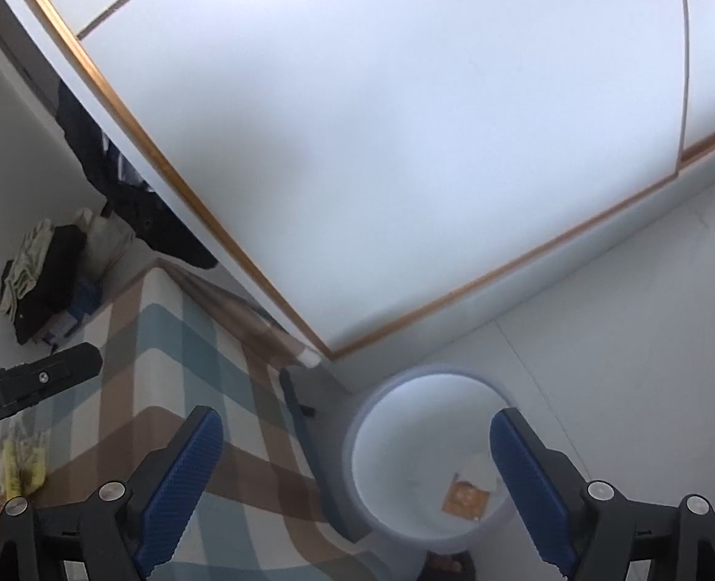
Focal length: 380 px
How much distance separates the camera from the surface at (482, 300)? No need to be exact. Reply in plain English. The depth is 24 inches.
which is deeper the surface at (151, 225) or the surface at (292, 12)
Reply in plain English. I think the surface at (151, 225).
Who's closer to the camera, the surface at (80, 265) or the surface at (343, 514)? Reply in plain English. The surface at (343, 514) is in front.
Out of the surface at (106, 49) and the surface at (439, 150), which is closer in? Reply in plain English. The surface at (106, 49) is closer to the camera.
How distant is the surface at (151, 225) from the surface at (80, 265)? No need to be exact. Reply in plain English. Looks like 52 inches.
